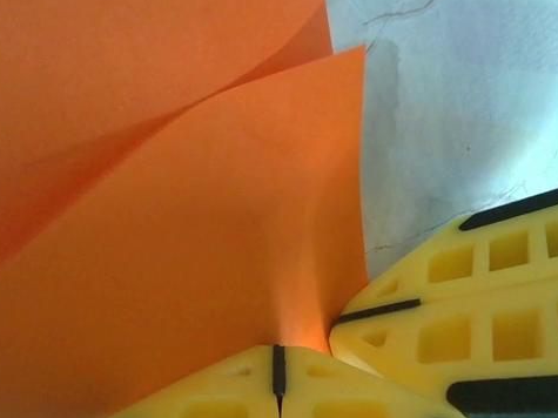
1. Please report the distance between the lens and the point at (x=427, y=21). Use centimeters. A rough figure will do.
9 cm
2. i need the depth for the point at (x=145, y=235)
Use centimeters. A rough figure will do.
6 cm
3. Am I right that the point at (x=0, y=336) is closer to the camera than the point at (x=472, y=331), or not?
yes
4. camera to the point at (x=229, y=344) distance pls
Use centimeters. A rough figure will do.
8 cm
